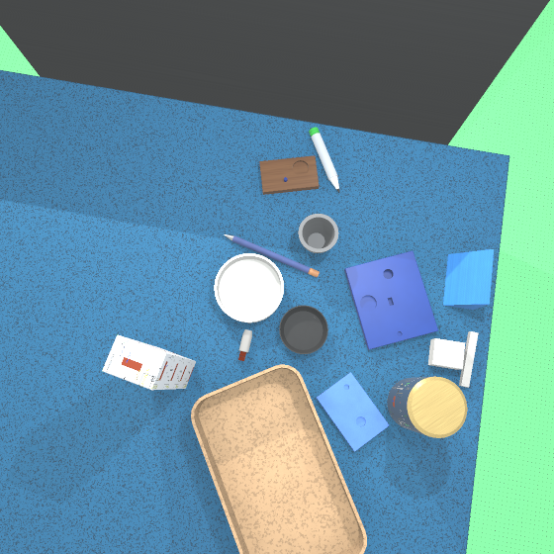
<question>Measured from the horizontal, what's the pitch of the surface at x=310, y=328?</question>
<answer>0°.</answer>
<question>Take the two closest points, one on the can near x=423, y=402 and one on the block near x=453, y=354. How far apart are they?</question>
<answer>2.2 centimeters.</answer>
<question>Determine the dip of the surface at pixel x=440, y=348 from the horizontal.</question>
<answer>1°.</answer>
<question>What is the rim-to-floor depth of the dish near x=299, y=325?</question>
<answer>1.1 centimeters.</answer>
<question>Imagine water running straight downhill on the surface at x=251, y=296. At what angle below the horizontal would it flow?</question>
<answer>0°.</answer>
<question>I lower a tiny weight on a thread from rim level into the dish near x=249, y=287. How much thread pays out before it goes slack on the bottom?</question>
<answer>1.6 centimeters.</answer>
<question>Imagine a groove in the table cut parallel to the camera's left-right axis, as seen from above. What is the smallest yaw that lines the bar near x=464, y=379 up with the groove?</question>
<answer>76°.</answer>
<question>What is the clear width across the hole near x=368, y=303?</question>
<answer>2.2 centimeters.</answer>
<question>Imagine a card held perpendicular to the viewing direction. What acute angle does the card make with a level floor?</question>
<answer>11°.</answer>
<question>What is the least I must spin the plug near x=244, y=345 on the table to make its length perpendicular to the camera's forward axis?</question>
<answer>77°.</answer>
